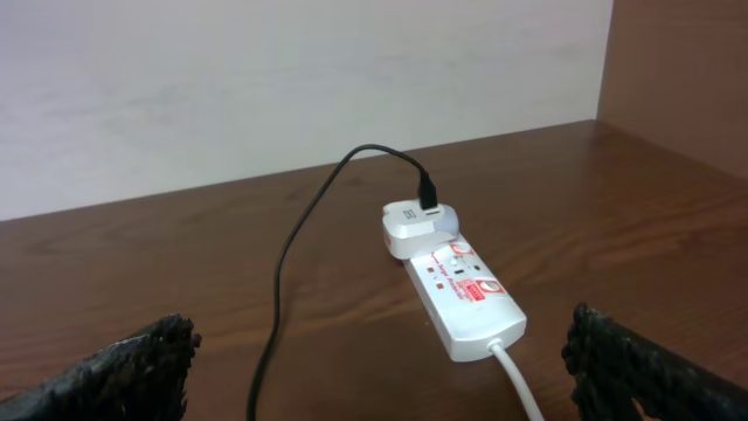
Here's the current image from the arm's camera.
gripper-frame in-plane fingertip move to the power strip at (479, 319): 0.08 metres right, 0.12 metres down
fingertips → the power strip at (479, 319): 0.21 metres
